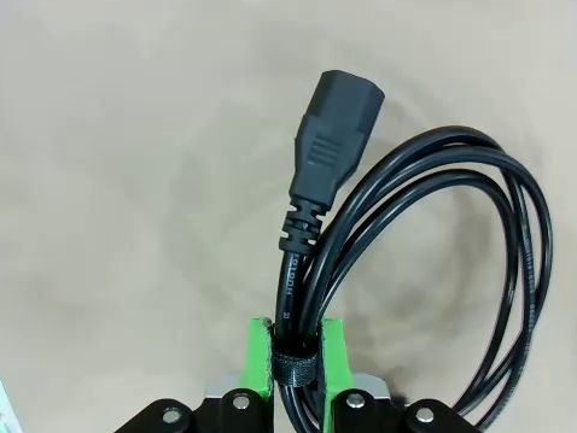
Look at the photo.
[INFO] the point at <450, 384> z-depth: 9 inches
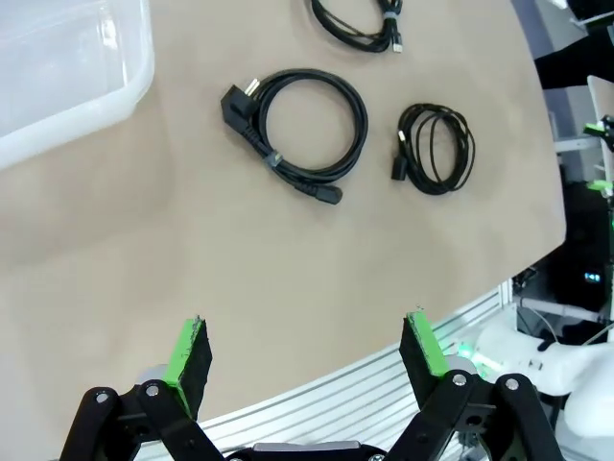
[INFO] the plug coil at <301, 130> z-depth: 16 inches
